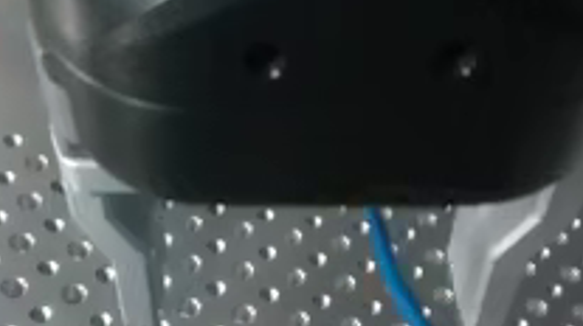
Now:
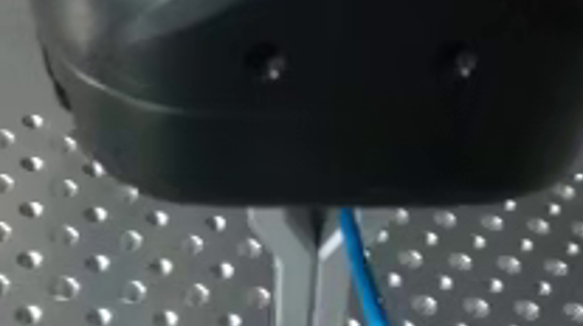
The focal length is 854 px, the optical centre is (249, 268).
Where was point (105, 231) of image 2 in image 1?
[170, 253]
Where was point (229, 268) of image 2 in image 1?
[276, 292]
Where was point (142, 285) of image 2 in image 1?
[198, 302]
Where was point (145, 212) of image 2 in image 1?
[206, 238]
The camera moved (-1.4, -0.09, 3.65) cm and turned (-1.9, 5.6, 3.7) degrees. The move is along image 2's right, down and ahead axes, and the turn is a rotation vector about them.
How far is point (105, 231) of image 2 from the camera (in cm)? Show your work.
In image 1: (170, 253)
Lens distortion: small
With the camera's turn undone = (170, 253) rotated by (1.9, -5.6, -3.7) degrees = (83, 232)
Shift in x = 83 - 105 = -22 px
Pixels from centre = 83 - 249 = -166 px
Depth = (focal length · move right - pixels from centre · move ahead) / shift = (854 · (-1.4) - (-166) · 3.65) / (-22) = (-1195.6 - (-605.9)) / (-22) = -589.7 / (-22) = 26.8 cm
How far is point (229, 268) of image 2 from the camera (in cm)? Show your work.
In image 1: (276, 292)
Lens distortion: small
With the camera's turn undone = (276, 292) rotated by (1.9, -5.6, -3.7) degrees = (193, 265)
Shift in x = 193 - 229 = -36 px
Pixels from centre = 193 - 249 = -56 px
Depth = (focal length · move right - pixels from centre · move ahead) / shift = (854 · (-1.4) - (-56) · 3.65) / (-36) = (-1195.6 - (-204.4)) / (-36) = -991.2 / (-36) = 27.5 cm
